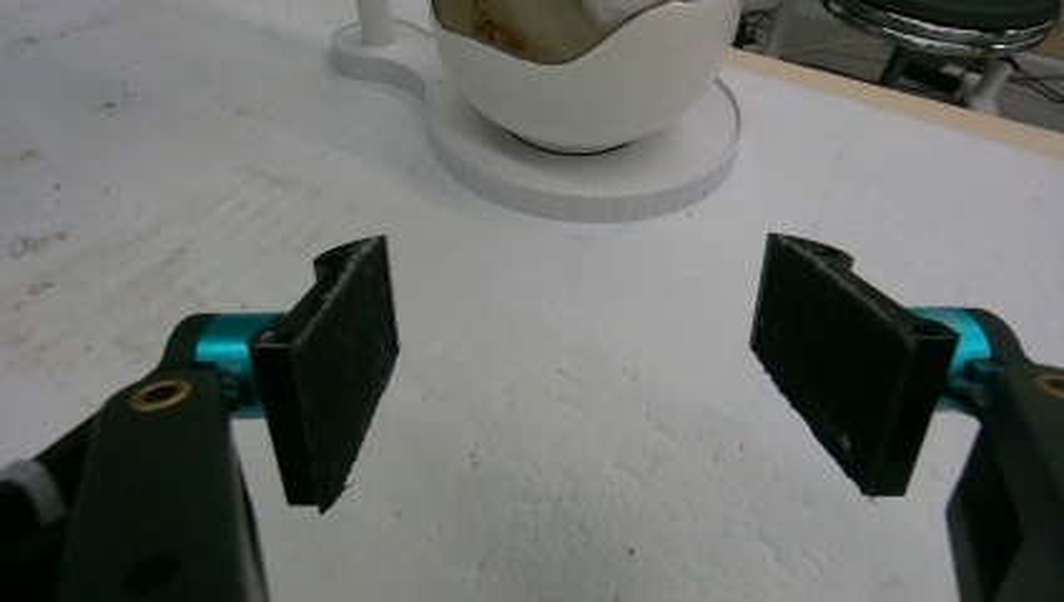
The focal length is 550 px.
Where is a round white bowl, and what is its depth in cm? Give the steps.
Position in the image: (580, 106)
Edge pixels: (450, 76), (716, 76)
Size in the image = 716 - 450 = 266 px
Real size ≈ 11.5 cm
Distance from the camera = focal length * real size / size in the image = 550 * 11.5 / 266 = 23.8 cm
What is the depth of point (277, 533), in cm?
15.7
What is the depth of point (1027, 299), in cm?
22.5
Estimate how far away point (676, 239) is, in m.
0.24
